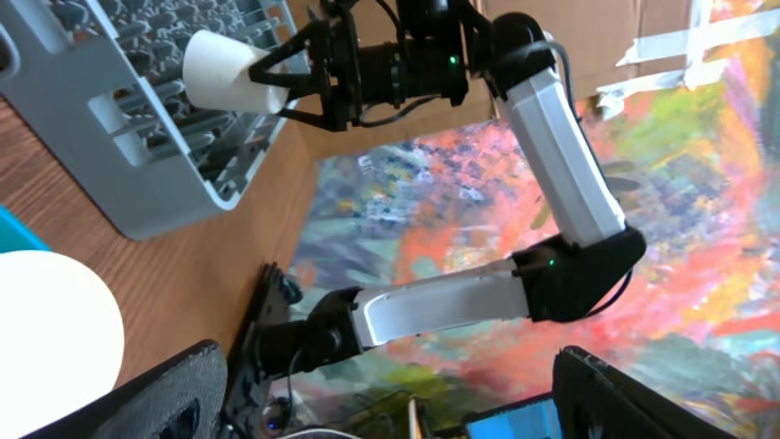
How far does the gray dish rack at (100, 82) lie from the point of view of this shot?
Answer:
298 millimetres.
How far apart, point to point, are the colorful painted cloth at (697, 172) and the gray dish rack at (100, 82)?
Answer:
1281 millimetres.
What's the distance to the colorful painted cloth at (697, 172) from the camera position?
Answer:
1046 millimetres.
